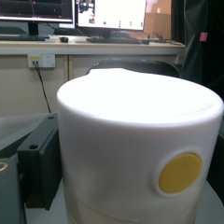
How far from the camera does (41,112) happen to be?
1.511m

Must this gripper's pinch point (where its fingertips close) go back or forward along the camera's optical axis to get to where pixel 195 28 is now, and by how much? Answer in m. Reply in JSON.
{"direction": "forward", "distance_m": 1.228}

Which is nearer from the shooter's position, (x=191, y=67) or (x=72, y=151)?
(x=72, y=151)

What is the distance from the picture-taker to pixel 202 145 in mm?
64

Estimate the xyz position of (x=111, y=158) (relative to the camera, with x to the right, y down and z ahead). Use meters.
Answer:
(0.000, 0.014, 0.060)

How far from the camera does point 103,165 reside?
6.2 centimetres

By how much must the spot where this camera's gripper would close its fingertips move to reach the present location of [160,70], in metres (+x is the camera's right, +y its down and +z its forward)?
(0.197, -0.186, 0.759)

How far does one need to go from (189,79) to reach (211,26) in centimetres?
36.6

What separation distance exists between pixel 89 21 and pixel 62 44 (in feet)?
1.299

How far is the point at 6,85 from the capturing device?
4.394 ft

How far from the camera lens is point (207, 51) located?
139.2cm

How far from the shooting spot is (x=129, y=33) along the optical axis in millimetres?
1793

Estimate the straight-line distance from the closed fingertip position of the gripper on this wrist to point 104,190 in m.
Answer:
0.053

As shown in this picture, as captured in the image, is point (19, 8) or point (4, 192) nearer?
point (4, 192)

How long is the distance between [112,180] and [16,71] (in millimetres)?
1443

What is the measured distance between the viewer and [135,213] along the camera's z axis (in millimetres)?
66

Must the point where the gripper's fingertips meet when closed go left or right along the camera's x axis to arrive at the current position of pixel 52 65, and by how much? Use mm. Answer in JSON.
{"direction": "left", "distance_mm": 422}

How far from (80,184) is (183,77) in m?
1.530

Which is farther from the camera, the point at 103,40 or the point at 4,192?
the point at 103,40

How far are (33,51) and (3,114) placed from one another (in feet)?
1.603

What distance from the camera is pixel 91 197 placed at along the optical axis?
0.224 ft

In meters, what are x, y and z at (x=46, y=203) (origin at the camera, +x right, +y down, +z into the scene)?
(-0.024, 0.034, 0.074)

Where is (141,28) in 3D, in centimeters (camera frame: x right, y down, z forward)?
(25.6, -72.7, 176.7)

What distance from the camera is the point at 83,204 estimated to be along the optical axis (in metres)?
0.072

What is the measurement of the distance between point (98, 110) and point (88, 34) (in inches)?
74.02
